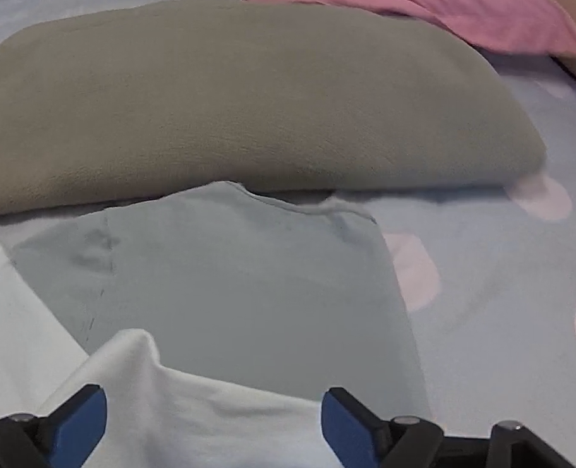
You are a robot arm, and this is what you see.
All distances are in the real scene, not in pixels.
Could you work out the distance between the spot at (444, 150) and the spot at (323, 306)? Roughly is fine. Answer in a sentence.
The 3D distance between the spot at (444, 150) and the spot at (323, 306) comes to 17 cm.

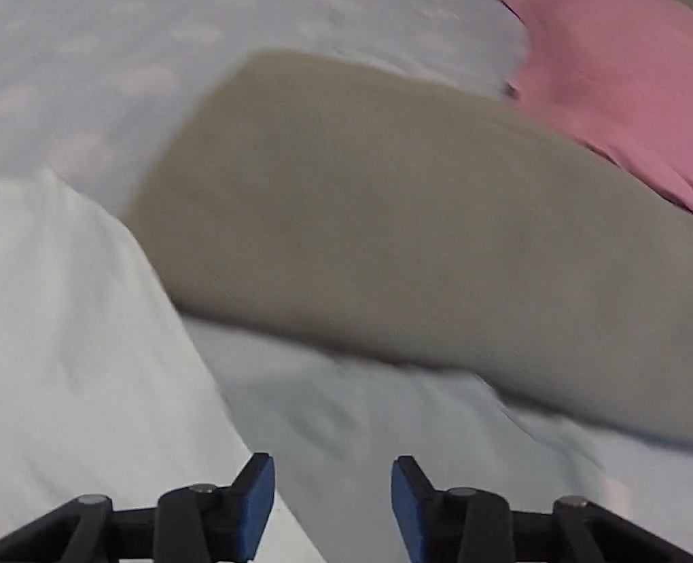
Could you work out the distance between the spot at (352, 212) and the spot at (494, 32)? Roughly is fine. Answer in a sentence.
The 3D distance between the spot at (352, 212) and the spot at (494, 32) comes to 66 cm.

